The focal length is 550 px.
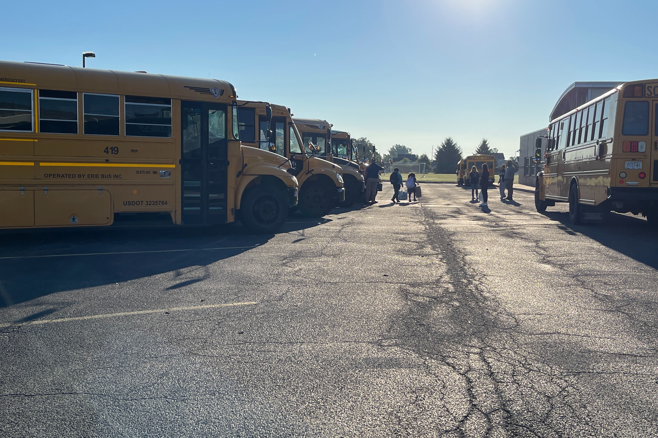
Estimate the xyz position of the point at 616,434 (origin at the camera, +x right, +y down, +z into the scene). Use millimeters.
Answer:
(1535, 1150, 2924)

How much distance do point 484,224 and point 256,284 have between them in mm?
8934

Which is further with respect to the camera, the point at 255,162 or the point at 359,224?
the point at 359,224

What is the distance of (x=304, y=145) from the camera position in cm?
1844

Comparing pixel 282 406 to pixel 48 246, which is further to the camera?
pixel 48 246

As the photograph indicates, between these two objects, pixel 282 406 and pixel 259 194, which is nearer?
pixel 282 406

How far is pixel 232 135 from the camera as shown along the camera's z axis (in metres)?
11.2

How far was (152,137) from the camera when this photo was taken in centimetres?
1045

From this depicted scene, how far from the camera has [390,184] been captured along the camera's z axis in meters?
50.8

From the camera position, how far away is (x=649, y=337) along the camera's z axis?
15.3 ft

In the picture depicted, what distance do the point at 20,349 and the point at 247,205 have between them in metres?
7.26

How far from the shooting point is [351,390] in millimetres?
3500

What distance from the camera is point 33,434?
9.63 ft

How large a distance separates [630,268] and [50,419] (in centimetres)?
752

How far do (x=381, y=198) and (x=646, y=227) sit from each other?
1531cm

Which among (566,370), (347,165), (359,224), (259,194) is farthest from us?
(347,165)

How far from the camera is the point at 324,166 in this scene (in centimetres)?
1582

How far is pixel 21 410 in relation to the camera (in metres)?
3.22

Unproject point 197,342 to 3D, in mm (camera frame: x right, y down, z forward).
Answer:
(-1081, 1017, 4520)

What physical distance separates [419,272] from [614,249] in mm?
4302

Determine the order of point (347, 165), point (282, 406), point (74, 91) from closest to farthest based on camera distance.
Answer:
point (282, 406) → point (74, 91) → point (347, 165)

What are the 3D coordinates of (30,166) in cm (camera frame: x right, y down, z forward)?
(-519, -92, 955)

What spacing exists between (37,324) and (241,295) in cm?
205
